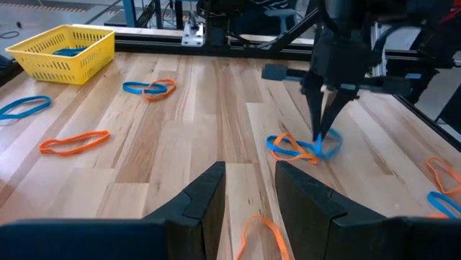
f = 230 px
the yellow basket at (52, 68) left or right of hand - left
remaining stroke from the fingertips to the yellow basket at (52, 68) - 0.30 metres
